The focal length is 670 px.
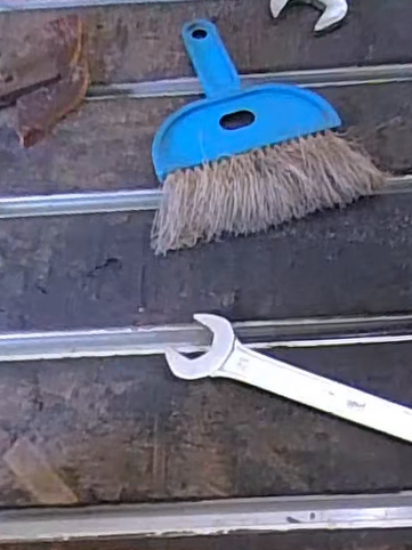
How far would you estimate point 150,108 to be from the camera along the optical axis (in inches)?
18.93

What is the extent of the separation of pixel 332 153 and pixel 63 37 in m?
0.230

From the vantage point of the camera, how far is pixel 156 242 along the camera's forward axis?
408 millimetres

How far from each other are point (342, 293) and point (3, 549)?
0.226 meters

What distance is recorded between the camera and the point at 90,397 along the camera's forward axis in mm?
373

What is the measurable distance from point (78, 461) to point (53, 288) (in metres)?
0.108

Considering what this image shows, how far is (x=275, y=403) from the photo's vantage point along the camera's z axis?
1.177 feet

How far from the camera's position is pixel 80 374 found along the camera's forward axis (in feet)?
1.252

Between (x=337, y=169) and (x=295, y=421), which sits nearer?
(x=295, y=421)

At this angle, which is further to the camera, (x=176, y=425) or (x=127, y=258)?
(x=127, y=258)

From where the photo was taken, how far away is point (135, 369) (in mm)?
380

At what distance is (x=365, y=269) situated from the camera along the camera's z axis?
1.298 feet

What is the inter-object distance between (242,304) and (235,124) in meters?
0.129

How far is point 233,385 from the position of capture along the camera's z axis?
36.6 cm

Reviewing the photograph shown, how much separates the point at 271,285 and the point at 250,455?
10.2cm

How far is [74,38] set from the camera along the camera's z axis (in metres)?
0.513

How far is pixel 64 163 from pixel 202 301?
0.145m

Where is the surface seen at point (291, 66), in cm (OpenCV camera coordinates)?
(6.2, -15.1, 49.0)

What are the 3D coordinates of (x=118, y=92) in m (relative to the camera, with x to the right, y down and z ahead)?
(-0.063, -0.131, 0.494)

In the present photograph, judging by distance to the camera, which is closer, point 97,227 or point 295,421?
point 295,421

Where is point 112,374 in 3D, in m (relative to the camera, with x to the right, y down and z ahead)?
(-0.052, 0.056, 0.378)
